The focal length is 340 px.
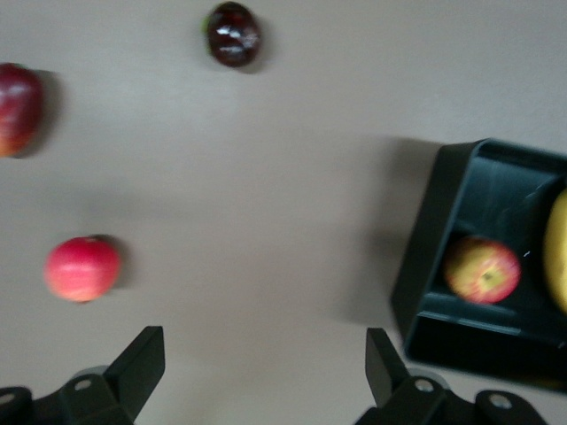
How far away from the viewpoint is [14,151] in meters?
0.406

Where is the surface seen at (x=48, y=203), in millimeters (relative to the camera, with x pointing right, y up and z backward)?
(-313, 17, -447)

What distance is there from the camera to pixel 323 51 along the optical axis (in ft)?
1.264

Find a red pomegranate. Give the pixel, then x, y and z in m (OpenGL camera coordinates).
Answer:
(81, 268), at (-0.242, -0.062, -0.401)

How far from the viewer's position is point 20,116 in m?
0.379

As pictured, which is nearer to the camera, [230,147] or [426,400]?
[426,400]

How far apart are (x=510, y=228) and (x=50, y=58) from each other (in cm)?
59.3

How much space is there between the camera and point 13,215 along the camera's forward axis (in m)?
0.454

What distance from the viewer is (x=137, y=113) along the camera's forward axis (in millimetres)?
412

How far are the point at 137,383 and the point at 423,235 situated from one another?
1.109 feet

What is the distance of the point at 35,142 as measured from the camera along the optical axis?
1.401 ft

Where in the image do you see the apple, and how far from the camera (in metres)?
(481, 269), 0.371 metres

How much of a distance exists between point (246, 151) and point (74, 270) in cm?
24.6

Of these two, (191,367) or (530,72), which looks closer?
(530,72)

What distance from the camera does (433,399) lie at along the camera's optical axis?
3.85 inches

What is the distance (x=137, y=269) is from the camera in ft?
1.525

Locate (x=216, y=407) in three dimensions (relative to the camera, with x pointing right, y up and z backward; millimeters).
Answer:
(-106, -291, -518)

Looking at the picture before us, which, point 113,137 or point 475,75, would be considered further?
point 113,137

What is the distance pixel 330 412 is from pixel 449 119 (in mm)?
439
